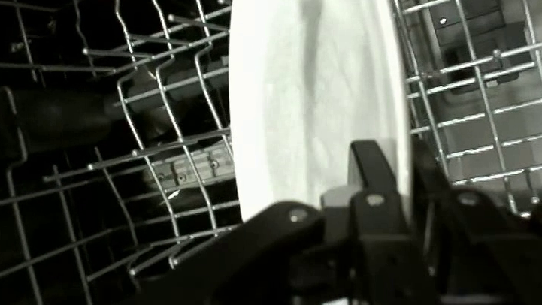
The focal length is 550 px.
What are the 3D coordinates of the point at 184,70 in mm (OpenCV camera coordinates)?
(-79, -75, 504)

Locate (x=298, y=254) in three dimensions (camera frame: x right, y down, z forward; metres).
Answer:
(0.006, 0.021, 0.116)

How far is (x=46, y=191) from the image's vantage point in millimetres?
491

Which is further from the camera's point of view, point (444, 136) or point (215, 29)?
point (215, 29)

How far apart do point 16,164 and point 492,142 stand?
0.38 meters

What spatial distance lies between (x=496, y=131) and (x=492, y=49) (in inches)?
2.52

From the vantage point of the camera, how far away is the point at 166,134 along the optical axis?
0.53 metres

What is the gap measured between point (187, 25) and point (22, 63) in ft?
0.50

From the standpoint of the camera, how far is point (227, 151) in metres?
0.51

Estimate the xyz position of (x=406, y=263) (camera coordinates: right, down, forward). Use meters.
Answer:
(0.024, 0.020, 0.098)

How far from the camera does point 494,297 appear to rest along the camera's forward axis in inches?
3.90

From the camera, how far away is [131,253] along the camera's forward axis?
553mm

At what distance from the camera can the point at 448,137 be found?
0.43m

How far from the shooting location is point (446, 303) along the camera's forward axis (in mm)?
97

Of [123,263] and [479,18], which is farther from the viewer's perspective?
[123,263]

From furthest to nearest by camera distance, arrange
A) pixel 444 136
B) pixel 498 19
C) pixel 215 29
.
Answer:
pixel 215 29 → pixel 444 136 → pixel 498 19

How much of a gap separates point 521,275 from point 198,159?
1.444ft

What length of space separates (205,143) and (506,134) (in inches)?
10.23

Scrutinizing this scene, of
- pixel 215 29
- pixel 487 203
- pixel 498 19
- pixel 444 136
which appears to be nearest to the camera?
pixel 487 203

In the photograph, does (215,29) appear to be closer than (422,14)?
No

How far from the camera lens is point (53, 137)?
0.48m

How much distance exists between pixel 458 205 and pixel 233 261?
0.06 m

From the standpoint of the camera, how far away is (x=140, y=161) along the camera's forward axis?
0.54 meters
